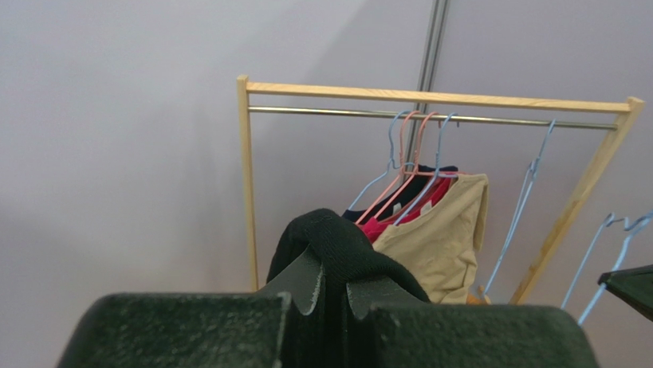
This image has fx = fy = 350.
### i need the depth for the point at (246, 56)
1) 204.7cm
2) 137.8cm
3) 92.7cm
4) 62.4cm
4

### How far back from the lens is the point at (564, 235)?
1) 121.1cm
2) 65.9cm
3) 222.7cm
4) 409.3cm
2

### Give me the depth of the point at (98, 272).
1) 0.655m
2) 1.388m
1

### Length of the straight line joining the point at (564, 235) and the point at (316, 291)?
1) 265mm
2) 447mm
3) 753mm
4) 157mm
3

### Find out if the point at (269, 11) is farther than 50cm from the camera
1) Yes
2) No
1

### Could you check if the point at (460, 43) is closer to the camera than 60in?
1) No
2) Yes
2

